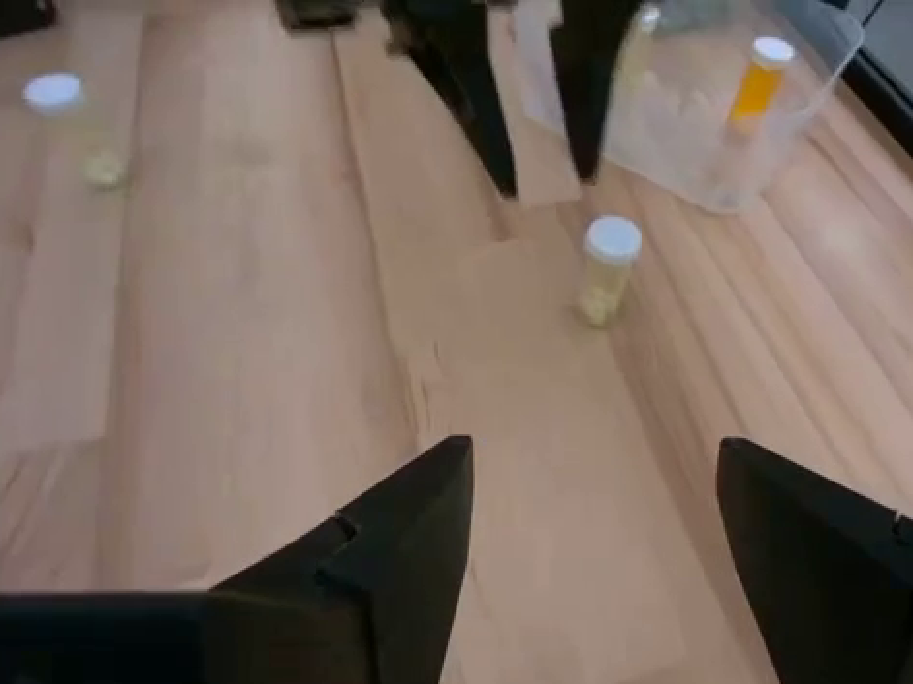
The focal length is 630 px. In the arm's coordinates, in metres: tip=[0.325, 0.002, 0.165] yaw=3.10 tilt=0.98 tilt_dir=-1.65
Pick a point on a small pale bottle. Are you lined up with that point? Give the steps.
Small pale bottle: at (55, 97)
Spot straight below the gripper: (545, 653)
Offset right in the picture ≈ -0.267 m
Offset up in the picture ≈ 0.255 m
Picture right, in the arm's axes = (cos(yaw), sin(yaw)) = (cos(3.10), sin(3.10)) = (-0.999, 0.042)
Picture up, in the arm's axes = (-sin(yaw), cos(yaw)) = (-0.042, -0.999)
Move = offset right · picture right + offset up · picture up = -0.267 · (-0.999, 0.042) + 0.255 · (-0.042, -0.999) = (0.256, -0.266) m
Target = tip + move = (0.325, 0.002) + (0.256, -0.266) = (0.581, -0.264) m
Length of the move = √(0.256² + (-0.266)²) = 0.369 m
Lined up (within 0.02 m)? 0.369 ≥ 0.02, so no
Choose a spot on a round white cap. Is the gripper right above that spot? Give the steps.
Round white cap: at (770, 49)
Spot straight below the gripper: (545, 653)
Offset right in the picture ≈ 0.139 m
Offset up in the picture ≈ 0.342 m
Picture right, in the arm's axes = (cos(yaw), sin(yaw)) = (cos(3.10), sin(3.10)) = (-0.999, 0.042)
Picture up, in the arm's axes = (-sin(yaw), cos(yaw)) = (-0.042, -0.999)
Move = offset right · picture right + offset up · picture up = 0.139 · (-0.999, 0.042) + 0.342 · (-0.042, -0.999) = (-0.153, -0.336) m
Target = tip + move = (0.325, 0.002) + (-0.153, -0.336) = (0.172, -0.334) m
Length of the move = √((-0.153)² + (-0.336)²) = 0.369 m
Lined up (within 0.02 m)? 0.369 ≥ 0.02, so no
